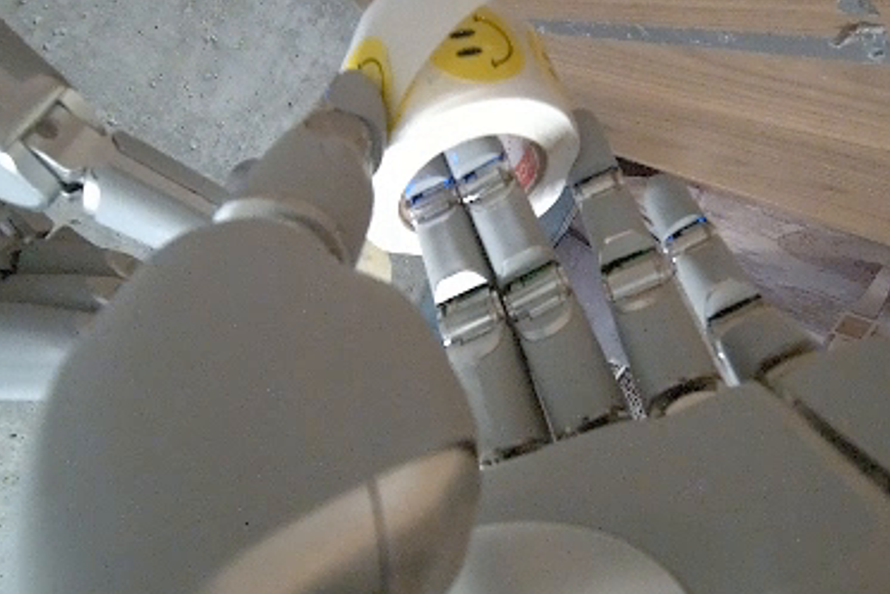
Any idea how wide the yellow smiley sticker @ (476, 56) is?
Around 2.0 cm across.
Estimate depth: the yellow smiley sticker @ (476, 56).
Roughly 13.7 cm from the viewpoint.
